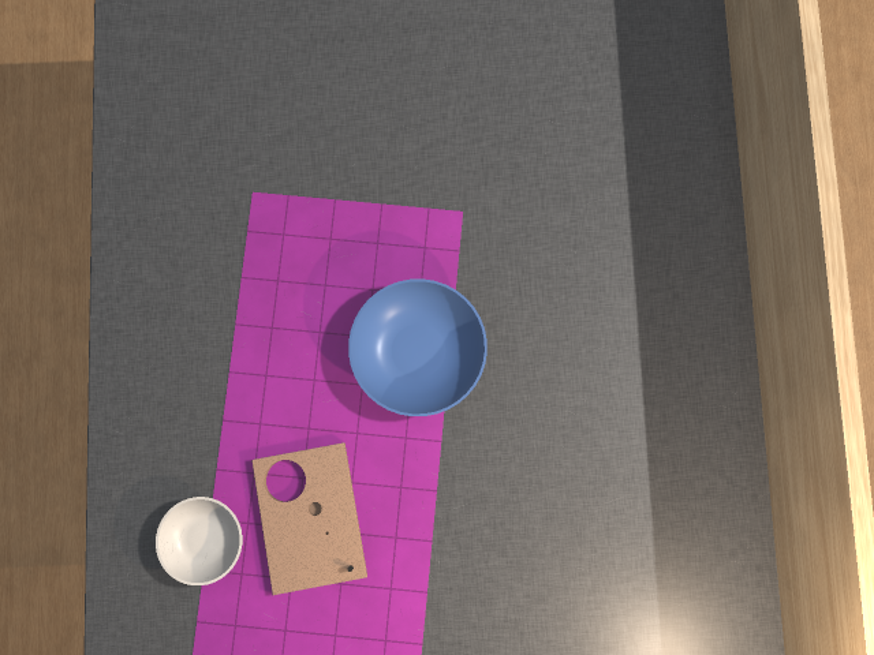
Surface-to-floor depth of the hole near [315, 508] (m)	0.010 m
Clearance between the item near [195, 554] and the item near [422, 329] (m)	0.204 m
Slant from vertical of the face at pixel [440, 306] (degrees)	50 deg
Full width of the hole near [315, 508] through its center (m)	0.016 m
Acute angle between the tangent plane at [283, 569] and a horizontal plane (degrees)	0 deg
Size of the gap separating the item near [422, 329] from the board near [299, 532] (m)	0.067 m
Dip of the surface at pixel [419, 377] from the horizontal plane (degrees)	2 deg
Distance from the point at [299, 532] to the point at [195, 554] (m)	0.125 m
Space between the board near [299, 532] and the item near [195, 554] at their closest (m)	0.026 m
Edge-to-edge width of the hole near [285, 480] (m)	0.049 m
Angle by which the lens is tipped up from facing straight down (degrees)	8 deg
